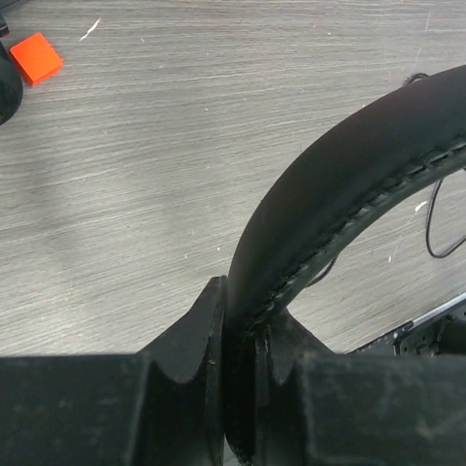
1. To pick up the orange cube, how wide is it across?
approximately 2.7 centimeters
